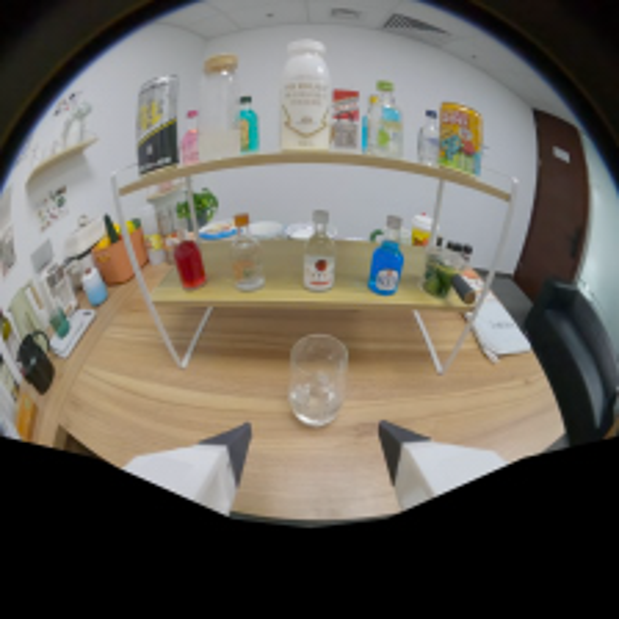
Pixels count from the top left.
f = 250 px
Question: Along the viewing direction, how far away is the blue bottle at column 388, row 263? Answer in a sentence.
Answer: The distance between the lens and the blue bottle at column 388, row 263 is 272 mm.

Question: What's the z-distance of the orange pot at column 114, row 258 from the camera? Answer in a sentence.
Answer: Measured from the camera, the orange pot at column 114, row 258 is 562 mm away.

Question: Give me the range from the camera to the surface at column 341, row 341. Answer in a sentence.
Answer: The surface at column 341, row 341 has a depth from the camera of 457 mm.

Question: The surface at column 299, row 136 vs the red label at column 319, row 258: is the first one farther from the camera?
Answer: no

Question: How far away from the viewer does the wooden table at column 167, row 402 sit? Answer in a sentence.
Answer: The picture puts the wooden table at column 167, row 402 at a depth of 335 mm.

